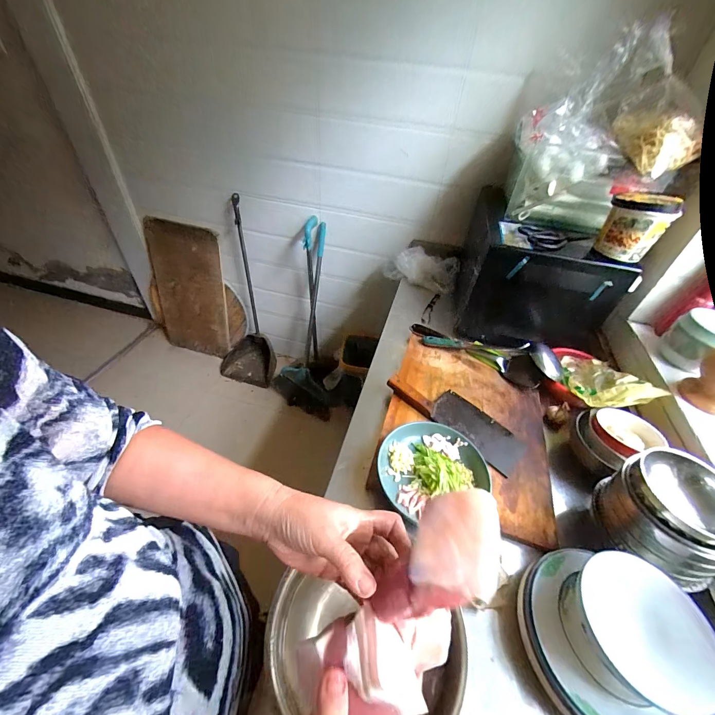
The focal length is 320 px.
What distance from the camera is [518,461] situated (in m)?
0.607

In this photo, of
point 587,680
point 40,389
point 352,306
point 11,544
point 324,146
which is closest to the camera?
point 11,544

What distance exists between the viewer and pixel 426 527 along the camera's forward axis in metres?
0.242

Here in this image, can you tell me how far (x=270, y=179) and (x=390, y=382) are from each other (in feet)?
2.796

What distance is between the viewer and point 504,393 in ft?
2.402

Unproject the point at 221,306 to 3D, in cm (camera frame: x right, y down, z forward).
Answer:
(-69.4, -25.9, 162.8)

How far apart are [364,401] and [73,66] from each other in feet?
5.853

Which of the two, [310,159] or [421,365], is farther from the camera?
[310,159]

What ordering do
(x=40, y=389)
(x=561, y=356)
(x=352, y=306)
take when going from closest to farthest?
(x=40, y=389) < (x=561, y=356) < (x=352, y=306)

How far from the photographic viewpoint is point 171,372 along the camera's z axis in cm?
170.7

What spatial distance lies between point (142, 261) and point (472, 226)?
1630 millimetres

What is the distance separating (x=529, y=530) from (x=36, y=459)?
0.620 metres

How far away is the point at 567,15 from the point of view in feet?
2.233

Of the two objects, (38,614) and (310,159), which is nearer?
(38,614)

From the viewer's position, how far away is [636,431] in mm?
579

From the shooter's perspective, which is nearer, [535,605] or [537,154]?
[535,605]

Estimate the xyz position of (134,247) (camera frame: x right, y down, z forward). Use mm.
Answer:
(-1136, -562, 1625)

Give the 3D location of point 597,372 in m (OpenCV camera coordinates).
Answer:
(0.527, 0.033, 0.700)

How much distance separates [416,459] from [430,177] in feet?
2.838

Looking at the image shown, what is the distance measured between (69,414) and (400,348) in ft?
2.154

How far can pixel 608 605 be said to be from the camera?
1.273ft

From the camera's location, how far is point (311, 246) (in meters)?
1.229

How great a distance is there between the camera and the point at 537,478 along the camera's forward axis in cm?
58.9
